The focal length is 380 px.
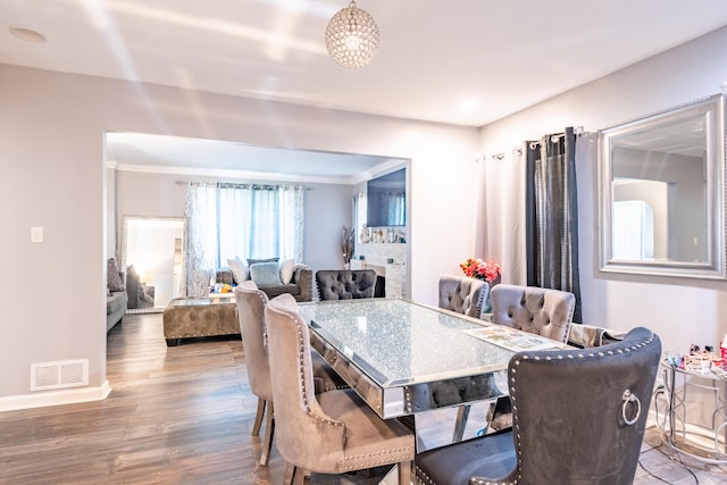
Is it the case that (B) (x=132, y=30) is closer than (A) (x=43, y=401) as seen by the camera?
Yes

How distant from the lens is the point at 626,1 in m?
1.99

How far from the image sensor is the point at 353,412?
5.20 feet

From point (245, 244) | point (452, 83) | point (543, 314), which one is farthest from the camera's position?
point (245, 244)

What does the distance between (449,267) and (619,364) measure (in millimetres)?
3143

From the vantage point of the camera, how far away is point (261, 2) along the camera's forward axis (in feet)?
6.56

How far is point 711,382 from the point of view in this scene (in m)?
2.26

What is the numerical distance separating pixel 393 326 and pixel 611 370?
1260 mm

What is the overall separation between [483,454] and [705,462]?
176 centimetres

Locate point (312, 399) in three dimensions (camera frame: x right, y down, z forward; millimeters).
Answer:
(-189, 586, 1410)

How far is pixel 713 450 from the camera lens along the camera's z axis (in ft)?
7.07

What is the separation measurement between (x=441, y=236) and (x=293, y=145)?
1.77 meters

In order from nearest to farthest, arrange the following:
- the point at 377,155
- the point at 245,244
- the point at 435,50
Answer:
the point at 435,50 → the point at 377,155 → the point at 245,244

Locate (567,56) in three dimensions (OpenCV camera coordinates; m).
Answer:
(1.39, -1.27, 2.57)

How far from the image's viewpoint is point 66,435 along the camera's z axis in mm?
2357

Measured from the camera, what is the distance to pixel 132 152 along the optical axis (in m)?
5.42

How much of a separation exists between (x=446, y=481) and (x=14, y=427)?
2.88m

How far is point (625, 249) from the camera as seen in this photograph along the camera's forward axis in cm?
270

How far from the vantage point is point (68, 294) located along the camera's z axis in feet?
9.42

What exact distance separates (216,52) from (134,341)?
3.61m

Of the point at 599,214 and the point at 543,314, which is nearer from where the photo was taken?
the point at 543,314

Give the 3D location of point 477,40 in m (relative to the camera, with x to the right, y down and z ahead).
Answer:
(0.72, -1.27, 2.37)

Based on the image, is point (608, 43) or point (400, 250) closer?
point (608, 43)
